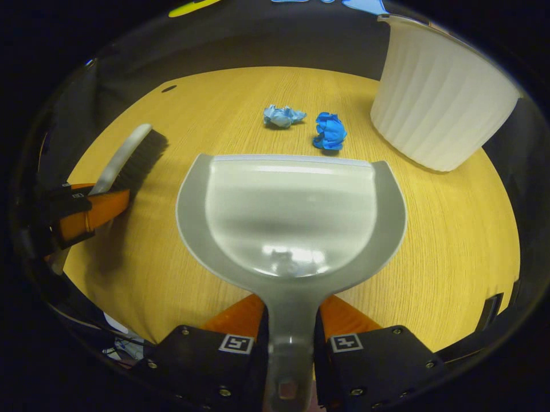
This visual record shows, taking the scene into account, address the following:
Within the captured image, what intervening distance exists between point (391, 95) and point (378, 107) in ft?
0.130

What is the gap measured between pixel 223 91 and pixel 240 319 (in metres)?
0.433

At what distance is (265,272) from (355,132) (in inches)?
9.42

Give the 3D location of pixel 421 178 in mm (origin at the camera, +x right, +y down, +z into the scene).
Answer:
(197, -44, 187)

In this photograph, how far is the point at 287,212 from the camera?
0.544ft

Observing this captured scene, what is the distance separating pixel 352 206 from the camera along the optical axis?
16.1 centimetres

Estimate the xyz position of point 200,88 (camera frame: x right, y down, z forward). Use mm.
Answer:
(-193, -331, 341)

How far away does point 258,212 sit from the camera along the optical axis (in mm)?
168

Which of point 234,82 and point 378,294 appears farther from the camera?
point 234,82

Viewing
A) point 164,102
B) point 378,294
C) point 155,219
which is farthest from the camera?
point 164,102

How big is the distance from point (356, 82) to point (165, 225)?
524 millimetres

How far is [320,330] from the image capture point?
7.7 centimetres

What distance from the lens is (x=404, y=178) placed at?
188 mm

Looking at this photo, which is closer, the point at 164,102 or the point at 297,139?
the point at 297,139

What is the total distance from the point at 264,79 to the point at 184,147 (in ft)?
0.938

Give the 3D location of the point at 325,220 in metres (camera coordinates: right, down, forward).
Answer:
(0.045, 0.014, 0.159)

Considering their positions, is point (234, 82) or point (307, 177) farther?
point (234, 82)

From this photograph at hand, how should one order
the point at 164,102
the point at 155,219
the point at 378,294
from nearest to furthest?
the point at 378,294
the point at 155,219
the point at 164,102

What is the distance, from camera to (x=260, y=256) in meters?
0.151

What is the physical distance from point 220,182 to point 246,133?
10.4 centimetres

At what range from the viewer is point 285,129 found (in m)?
0.236

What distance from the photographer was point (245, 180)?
18.0 cm

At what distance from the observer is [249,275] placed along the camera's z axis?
137 mm
